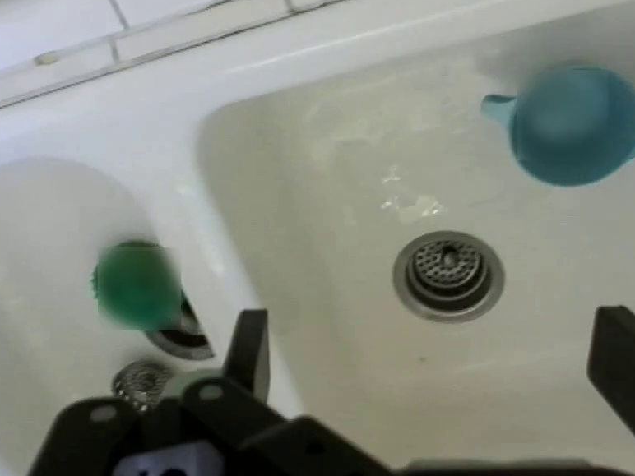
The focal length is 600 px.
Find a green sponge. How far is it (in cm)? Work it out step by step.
Pixel: (136, 284)
Edge pixels: (136, 241), (136, 329)
Span in the image = 329 - 241 = 88 px
Real span ~ 10.1 cm
Distance from the camera = focal length * real span / span in the image = 600 * 10.1 / 88 = 68.9 cm
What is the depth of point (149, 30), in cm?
34.5
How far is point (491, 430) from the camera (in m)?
0.614
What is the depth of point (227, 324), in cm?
49.1
